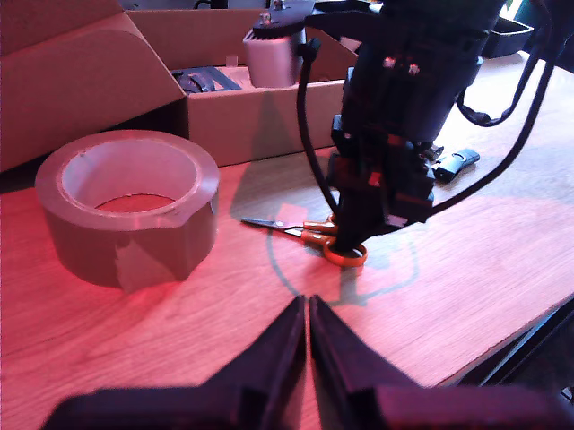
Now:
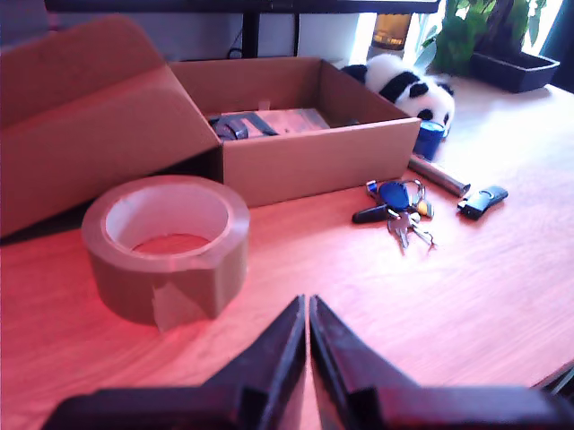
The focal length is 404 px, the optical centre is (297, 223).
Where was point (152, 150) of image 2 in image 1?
[112, 101]
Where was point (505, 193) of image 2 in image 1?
[477, 157]
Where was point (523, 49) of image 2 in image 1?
[500, 12]
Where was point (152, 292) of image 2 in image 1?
[114, 252]
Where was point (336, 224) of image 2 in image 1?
[309, 185]
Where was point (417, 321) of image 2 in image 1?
[389, 280]
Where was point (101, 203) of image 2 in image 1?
[56, 158]
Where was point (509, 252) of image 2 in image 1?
[479, 214]
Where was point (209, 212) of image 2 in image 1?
[175, 170]
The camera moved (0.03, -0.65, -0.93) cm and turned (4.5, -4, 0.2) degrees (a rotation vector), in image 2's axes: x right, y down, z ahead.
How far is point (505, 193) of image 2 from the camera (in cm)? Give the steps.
Match in image 1: (477, 157)
Lens distortion: small
Without the rotation = (477, 157) rotated by (-4.5, 4, -0.2) degrees = (510, 187)
Parallax in y = 187 − 193 = -6 px, too small to triangulate
Depth ≈ 41.9 cm
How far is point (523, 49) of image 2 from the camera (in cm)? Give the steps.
Match in image 1: (500, 12)
Lens distortion: small
Without the rotation = (500, 12) rotated by (-4.5, 4, -0.2) degrees = (527, 43)
Parallax in y = 43 − 49 = -6 px, too small to triangulate
Depth ≈ 81.3 cm
